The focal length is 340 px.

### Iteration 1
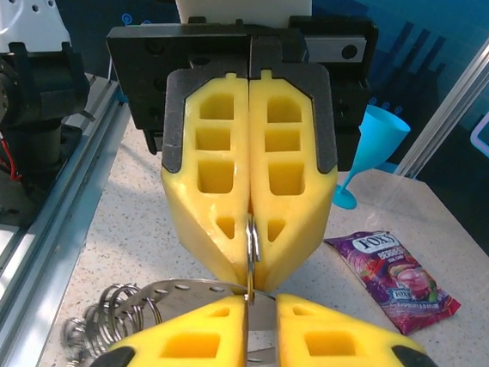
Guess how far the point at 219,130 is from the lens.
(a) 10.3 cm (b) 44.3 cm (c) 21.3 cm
a
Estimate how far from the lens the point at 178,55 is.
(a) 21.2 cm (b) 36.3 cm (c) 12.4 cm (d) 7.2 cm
c

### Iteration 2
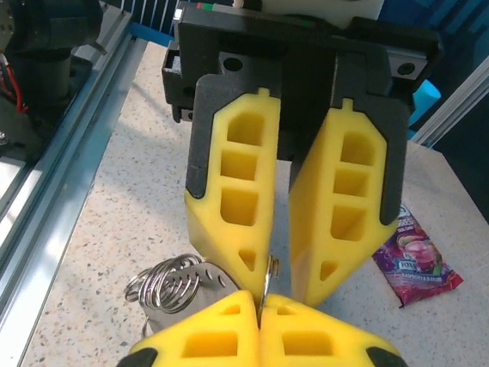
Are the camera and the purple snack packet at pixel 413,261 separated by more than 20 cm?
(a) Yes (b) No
a
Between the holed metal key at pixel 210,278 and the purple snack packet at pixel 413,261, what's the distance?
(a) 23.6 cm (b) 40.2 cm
b
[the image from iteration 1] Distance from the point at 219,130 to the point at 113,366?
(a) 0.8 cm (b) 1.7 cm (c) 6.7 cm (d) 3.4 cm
c

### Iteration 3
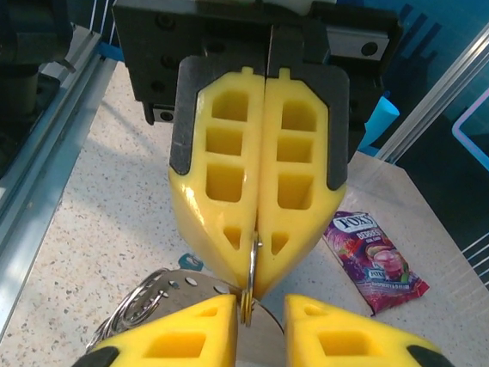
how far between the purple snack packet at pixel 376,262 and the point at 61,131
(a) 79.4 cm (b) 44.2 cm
b

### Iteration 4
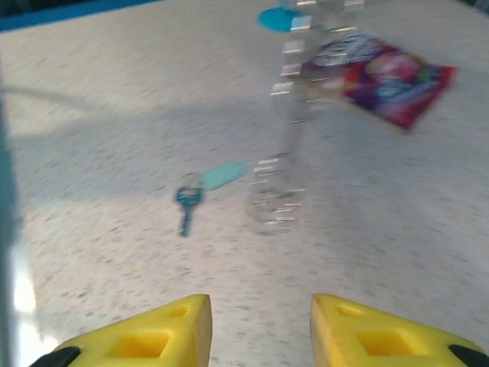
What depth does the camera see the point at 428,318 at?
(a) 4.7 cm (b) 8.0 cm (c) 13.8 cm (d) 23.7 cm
d
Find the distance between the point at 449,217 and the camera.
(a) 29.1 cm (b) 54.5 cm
a

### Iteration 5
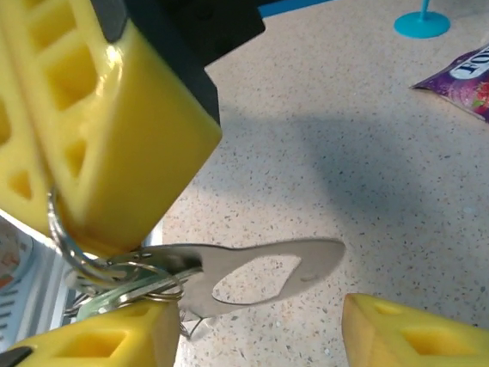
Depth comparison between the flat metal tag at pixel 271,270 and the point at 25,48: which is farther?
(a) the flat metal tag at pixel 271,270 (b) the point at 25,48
a
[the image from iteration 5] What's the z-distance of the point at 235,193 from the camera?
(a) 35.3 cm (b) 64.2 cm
a
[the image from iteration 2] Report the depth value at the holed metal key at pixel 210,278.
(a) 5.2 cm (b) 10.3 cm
b
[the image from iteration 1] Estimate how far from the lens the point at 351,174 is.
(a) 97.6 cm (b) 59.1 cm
b
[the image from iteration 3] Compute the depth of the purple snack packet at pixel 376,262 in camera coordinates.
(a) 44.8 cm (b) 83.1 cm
a
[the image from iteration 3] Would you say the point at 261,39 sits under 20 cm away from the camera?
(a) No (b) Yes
b
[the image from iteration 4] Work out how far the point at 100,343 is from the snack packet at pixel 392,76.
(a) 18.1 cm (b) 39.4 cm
b
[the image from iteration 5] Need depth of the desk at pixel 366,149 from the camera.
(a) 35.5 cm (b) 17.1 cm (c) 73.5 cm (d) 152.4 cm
a
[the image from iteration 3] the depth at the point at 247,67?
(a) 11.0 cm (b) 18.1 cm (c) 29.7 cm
a
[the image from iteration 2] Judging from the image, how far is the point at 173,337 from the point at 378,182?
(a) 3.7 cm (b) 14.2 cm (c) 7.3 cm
c
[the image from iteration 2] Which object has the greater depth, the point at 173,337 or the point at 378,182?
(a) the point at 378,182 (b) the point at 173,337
a
